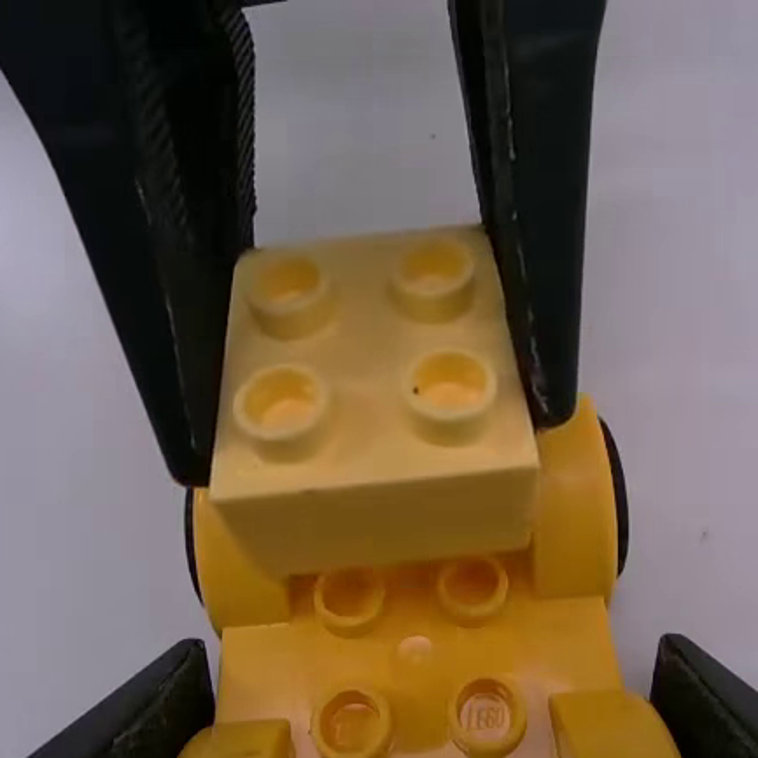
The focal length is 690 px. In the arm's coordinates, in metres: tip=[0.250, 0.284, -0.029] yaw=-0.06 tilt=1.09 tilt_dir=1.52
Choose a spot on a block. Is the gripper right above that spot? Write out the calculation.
Block: pixel (377, 433)
Going straight down, the gripper lands at: (436, 679)
Gap right in the picture: about -0.005 m
Gap up in the picture: about 0.014 m
Picture right, in the arm's axes = (cos(yaw), sin(yaw)) = (cos(-0.06), sin(-0.06)) = (0.998, -0.060)
Picture up, in the arm's axes = (-sin(yaw), cos(yaw)) = (0.060, 0.998)
Move = gap right * picture right + gap up * picture up = -0.005 * (0.998, -0.060) + 0.014 * (0.060, 0.998) = (-0.004, 0.014) m
Goal = tip + move = (0.250, 0.284) + (-0.004, 0.014) = (0.246, 0.298) m
Distance to move = sqrt((-0.004)^2 + 0.014^2) = 0.015 m
Lined up (within 0.02 m)? 0.015 < 0.02, so yes
